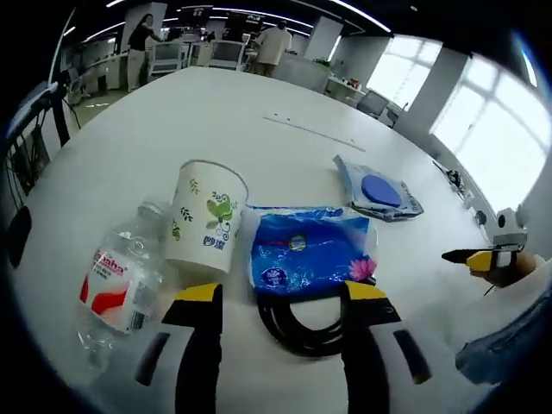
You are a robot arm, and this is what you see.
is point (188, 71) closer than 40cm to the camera nope
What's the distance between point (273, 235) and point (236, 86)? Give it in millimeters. ~596mm
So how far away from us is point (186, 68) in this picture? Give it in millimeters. ~631mm
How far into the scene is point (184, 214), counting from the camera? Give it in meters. ~0.115m
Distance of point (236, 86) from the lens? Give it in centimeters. ~52.7cm
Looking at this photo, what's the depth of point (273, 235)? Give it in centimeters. ~15.5cm
